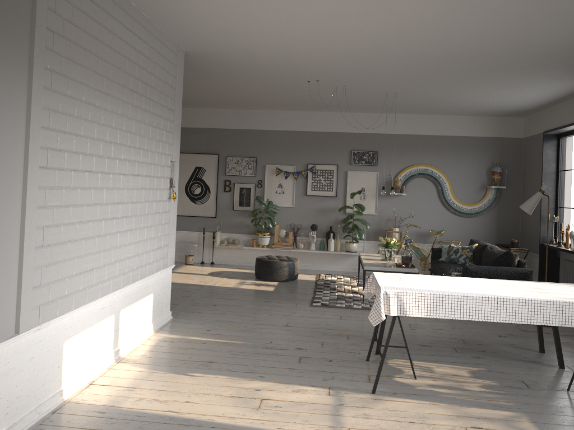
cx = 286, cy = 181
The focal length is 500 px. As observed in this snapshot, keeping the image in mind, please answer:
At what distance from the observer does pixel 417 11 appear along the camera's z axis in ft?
13.4

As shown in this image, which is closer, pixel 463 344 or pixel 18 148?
pixel 18 148

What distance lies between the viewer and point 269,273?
7.93 m

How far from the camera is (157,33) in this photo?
4725 millimetres

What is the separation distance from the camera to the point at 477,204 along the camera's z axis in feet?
29.8

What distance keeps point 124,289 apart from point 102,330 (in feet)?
1.41

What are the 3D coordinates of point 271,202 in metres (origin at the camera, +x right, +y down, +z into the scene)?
(-0.30, 0.41, 9.25)

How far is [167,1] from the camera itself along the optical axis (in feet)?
13.5

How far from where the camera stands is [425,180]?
30.3 feet

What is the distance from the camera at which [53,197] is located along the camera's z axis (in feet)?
10.2

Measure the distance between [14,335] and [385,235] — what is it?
278 inches

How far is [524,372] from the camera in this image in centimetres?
428

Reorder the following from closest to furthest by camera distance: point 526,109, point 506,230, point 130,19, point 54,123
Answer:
point 54,123 < point 130,19 < point 526,109 < point 506,230

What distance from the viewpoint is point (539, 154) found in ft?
27.3

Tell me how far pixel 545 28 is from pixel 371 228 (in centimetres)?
547

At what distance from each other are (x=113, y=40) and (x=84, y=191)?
121cm

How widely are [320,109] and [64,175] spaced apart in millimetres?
6425

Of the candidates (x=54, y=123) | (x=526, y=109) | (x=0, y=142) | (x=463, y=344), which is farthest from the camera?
(x=526, y=109)

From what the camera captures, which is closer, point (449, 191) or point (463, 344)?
point (463, 344)

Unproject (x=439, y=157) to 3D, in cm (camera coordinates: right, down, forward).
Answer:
(283, -45, 920)

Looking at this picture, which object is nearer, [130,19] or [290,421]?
[290,421]

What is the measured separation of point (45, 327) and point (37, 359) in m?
0.19

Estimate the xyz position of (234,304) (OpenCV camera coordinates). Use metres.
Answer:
(-0.66, 1.57, 6.28)
